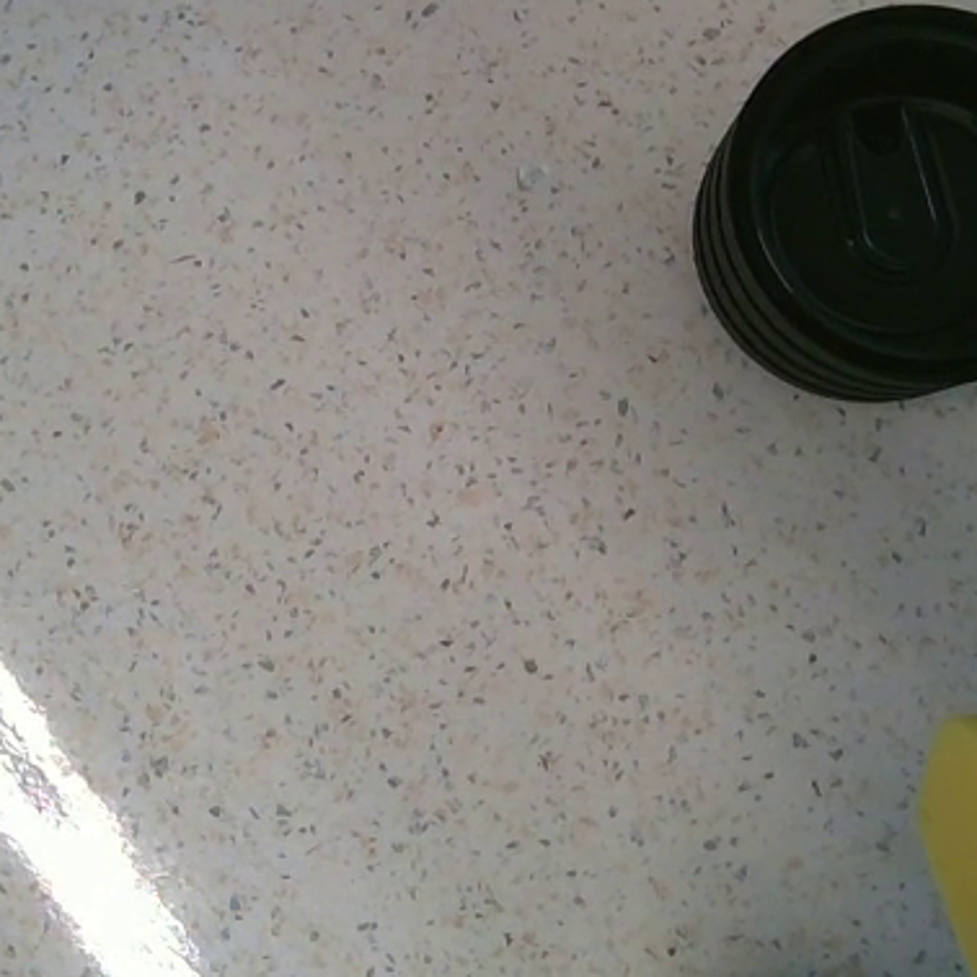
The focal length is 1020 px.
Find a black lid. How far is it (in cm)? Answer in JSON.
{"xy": [911, 213], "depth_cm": 24.5}
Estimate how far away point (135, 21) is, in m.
0.316
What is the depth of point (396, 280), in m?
0.292
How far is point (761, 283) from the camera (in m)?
0.230
